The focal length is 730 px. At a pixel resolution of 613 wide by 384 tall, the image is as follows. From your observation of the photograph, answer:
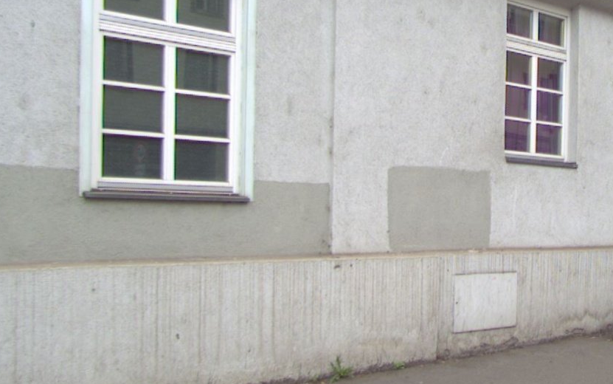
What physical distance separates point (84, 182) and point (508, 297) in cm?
392

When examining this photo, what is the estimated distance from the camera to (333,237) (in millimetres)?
6125

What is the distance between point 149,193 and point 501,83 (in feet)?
11.7

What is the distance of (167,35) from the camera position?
5.62m

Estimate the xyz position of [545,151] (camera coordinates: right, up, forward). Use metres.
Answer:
(2.54, 0.42, 7.54)

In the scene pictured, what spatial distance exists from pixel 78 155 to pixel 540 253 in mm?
4341

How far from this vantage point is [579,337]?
24.0 feet

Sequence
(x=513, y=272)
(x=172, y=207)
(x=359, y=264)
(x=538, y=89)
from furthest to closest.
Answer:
(x=538, y=89) → (x=513, y=272) → (x=359, y=264) → (x=172, y=207)

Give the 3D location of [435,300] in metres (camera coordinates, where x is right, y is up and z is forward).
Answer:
(1.14, -0.93, 6.39)

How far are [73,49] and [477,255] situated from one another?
3.72 metres

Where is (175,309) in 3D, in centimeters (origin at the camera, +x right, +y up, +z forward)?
(-88, -78, 533)

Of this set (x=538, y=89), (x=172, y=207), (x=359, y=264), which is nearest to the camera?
(x=172, y=207)

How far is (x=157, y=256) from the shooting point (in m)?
5.46

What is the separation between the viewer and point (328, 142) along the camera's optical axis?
20.2ft

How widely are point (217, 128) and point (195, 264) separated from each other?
1.05 meters

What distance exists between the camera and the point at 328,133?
616 cm

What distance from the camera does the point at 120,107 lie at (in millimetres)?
5443

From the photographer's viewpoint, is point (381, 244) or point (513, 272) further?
point (513, 272)

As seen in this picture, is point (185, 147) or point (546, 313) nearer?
point (185, 147)

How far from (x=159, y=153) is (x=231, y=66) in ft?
2.66

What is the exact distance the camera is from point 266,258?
5715 millimetres

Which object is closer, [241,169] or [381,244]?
[241,169]

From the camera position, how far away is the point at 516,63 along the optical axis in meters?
7.62
